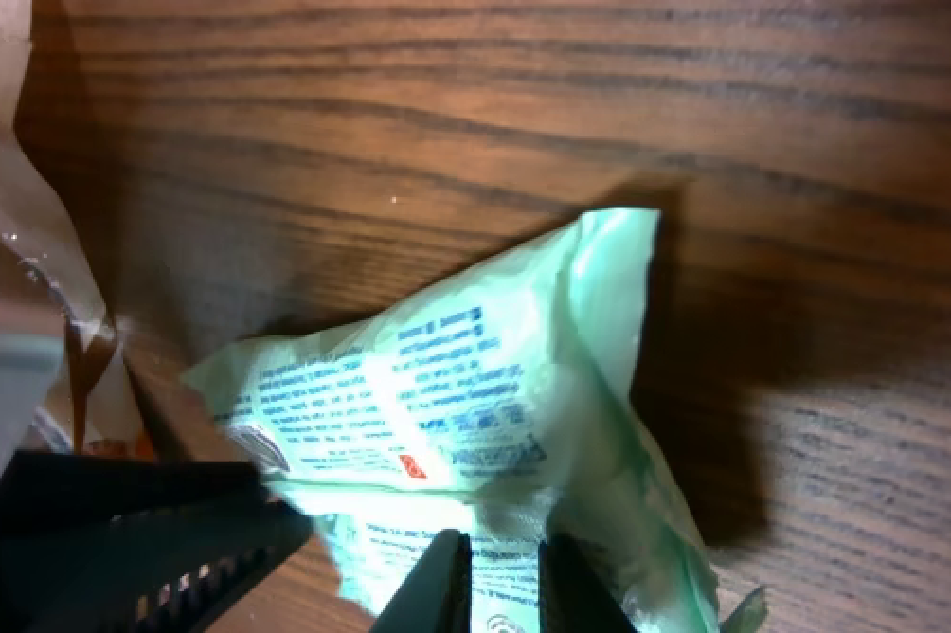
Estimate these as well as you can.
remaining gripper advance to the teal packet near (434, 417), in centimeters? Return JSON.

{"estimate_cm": 0.9}

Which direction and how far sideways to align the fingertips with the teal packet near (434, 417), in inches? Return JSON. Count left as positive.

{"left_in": 0.5}

